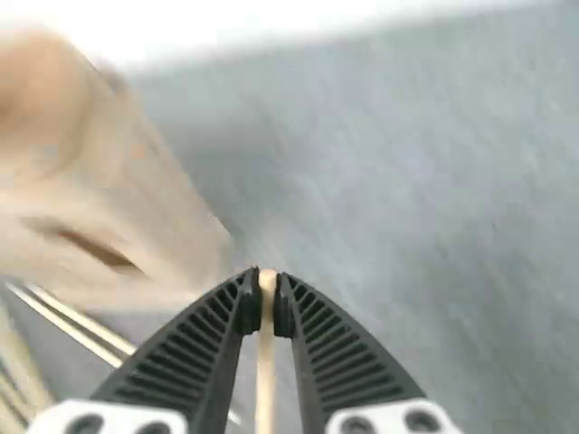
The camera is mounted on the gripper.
- Looking at this photo, what's the depth of the basket at (82, 218) in cm?
- about 19.9 centimetres
- What's the extra depth of the spot at pixel (235, 76) beyond the spot at pixel (56, 328) in cm?
- about 11.7 centimetres
- Could you estimate how far the spot at pixel (547, 368) is from the camera in cm?
- about 25.7 centimetres
- What's the z-distance of the spot at pixel (427, 85) from the camera in cm?
- about 39.9 centimetres
